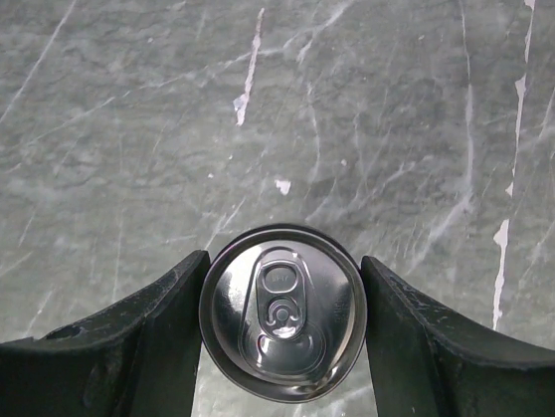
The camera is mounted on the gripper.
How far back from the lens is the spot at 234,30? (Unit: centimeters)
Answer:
The distance between the lens and the spot at 234,30 is 34.2 centimeters.
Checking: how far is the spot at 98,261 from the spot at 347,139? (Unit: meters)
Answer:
Between the spot at 98,261 and the spot at 347,139, the distance is 0.237 meters.
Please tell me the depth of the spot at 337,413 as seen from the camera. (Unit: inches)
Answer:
In camera coordinates, the spot at 337,413 has a depth of 11.8 inches.
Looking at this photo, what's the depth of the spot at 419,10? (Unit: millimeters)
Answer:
The spot at 419,10 sits 321 millimeters from the camera.
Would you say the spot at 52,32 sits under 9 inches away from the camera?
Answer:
Nope.
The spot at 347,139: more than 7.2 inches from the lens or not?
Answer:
Yep.
